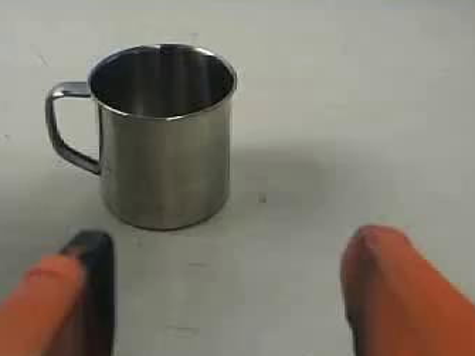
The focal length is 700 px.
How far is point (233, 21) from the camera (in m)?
0.63
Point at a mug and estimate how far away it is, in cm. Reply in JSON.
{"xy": [162, 98], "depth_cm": 43.6}
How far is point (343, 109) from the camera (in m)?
0.51
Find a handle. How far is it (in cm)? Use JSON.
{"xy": [73, 88], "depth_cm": 39.7}
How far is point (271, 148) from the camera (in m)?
0.47
